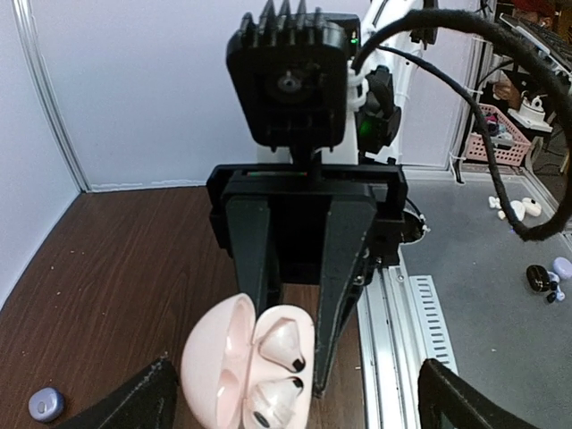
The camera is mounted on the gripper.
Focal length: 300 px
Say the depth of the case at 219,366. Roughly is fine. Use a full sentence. In this image, the depth of the case at 219,366 is roughly 3 inches.
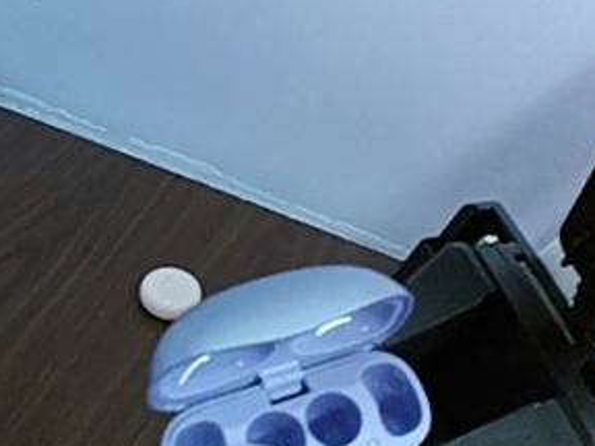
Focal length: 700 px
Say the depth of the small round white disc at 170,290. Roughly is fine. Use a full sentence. In this image, the depth of the small round white disc at 170,290 is roughly 22 inches.
